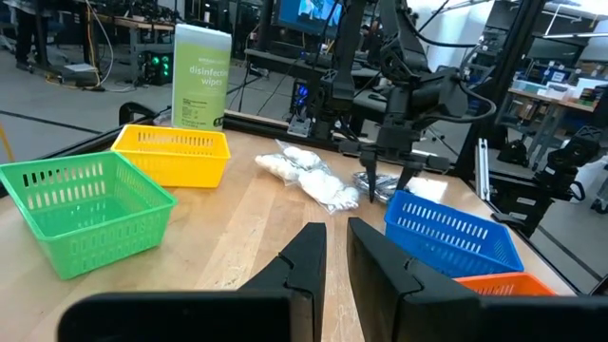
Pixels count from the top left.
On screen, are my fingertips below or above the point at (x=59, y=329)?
Above.
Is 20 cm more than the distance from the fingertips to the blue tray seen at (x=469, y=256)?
No.
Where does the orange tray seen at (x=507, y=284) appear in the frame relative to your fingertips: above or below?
Below.
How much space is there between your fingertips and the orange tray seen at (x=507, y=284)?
~30 cm.
